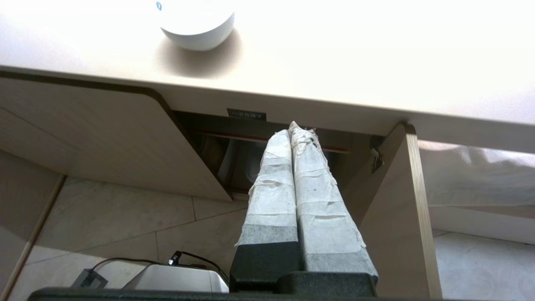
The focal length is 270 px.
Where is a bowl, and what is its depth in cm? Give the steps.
Position in the image: (195, 20)
Opposite edges: (160, 25), (233, 25)
Size in the image = 233 - 160 = 73 px
Real size ≈ 10.2 cm
Distance from the camera = focal length * real size / size in the image = 270 * 10.2 / 73 = 37.7 cm
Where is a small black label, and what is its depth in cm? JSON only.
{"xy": [242, 114], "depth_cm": 47.2}
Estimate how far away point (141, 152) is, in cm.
71.9
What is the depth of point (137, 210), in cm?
125.6
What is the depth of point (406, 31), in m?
0.431
